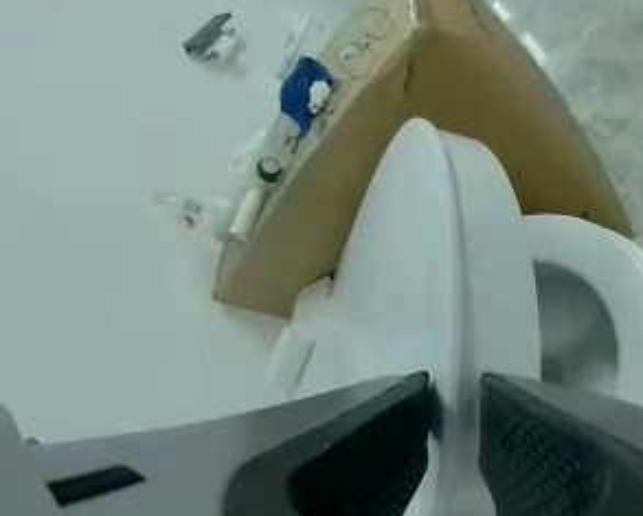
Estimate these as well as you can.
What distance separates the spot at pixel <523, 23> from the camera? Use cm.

102.3cm

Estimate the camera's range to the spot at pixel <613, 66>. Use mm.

599mm

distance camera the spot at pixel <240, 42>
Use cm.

136.6cm

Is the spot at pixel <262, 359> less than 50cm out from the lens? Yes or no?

No

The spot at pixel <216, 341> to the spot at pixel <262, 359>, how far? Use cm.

12.3cm

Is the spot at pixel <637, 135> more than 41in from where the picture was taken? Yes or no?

No

